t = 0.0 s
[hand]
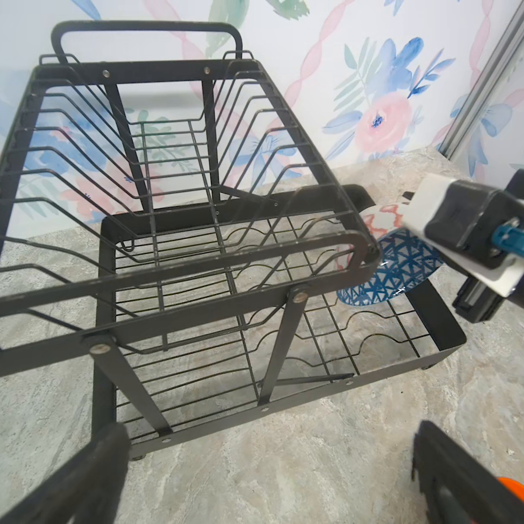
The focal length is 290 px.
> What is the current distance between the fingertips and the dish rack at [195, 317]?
2.8 in
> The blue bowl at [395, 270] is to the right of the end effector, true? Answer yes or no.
yes
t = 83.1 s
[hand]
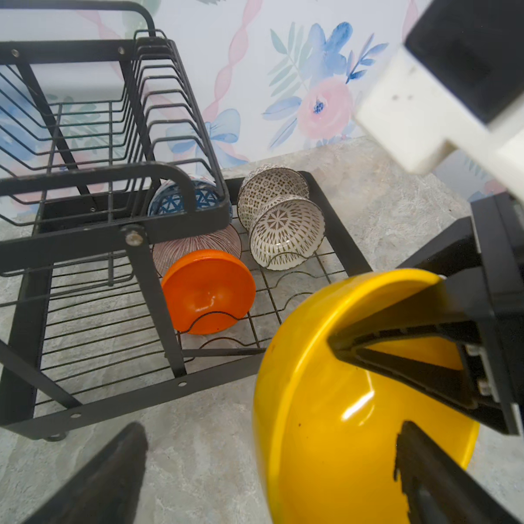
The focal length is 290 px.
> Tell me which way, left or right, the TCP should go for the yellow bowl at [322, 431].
right
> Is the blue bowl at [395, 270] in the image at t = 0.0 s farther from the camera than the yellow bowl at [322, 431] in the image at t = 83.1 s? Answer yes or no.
yes
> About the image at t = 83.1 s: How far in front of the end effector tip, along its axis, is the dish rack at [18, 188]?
2.5 in
